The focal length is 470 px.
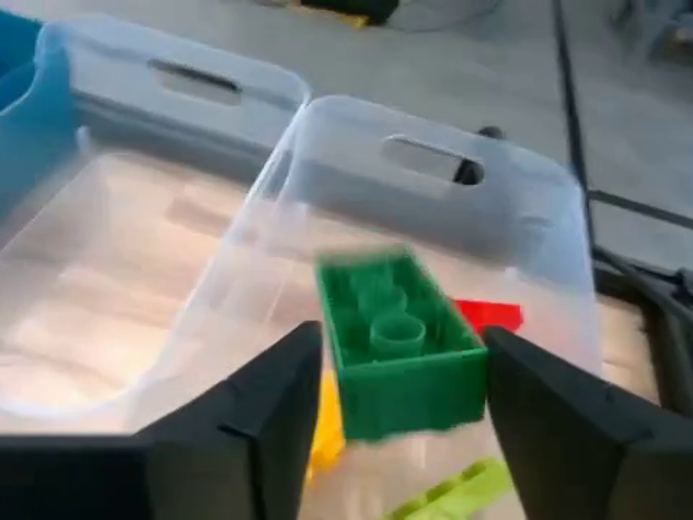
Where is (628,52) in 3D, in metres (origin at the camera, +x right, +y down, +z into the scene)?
(1.764, -1.293, 2.865)

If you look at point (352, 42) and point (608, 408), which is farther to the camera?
point (352, 42)

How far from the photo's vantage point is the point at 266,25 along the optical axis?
2348mm

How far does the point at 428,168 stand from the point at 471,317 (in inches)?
3.62

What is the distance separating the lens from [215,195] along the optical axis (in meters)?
0.292

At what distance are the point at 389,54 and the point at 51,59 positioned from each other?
7.682ft

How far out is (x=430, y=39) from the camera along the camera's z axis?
2.543m

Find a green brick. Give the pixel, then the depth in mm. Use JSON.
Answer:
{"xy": [397, 344], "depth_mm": 98}

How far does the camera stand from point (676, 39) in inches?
109.55

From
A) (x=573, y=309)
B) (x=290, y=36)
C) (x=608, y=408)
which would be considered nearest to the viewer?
(x=608, y=408)

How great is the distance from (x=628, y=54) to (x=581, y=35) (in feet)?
1.022

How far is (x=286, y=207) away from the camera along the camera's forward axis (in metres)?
0.289

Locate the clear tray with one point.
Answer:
(438, 161)

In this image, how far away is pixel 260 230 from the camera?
0.280m

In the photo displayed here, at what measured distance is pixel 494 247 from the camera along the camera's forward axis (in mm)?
273

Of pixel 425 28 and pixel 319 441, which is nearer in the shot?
pixel 319 441

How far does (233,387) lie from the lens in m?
0.072

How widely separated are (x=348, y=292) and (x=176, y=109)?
0.209 meters

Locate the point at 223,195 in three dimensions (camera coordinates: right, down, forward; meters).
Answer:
(-0.076, -0.040, 0.292)
